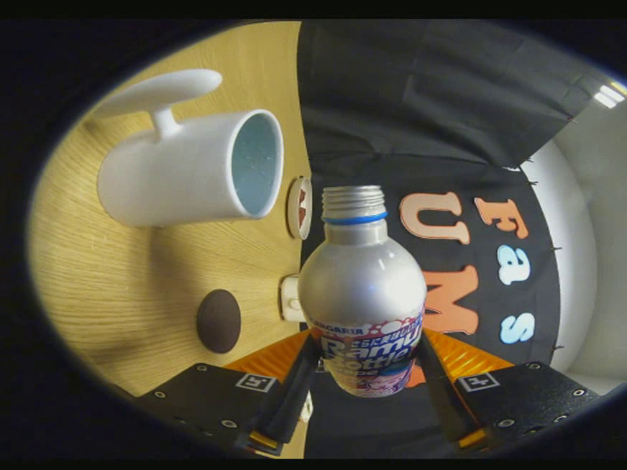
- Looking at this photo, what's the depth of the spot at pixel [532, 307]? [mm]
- 712 millimeters.
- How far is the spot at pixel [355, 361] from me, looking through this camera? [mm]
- 102 millimeters.
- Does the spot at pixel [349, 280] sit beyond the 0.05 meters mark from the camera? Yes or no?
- Yes.
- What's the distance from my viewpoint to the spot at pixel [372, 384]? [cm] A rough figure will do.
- 11 centimeters.
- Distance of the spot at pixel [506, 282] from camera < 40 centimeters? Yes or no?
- No.
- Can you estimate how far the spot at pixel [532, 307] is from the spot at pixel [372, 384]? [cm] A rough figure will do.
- 121 centimeters.
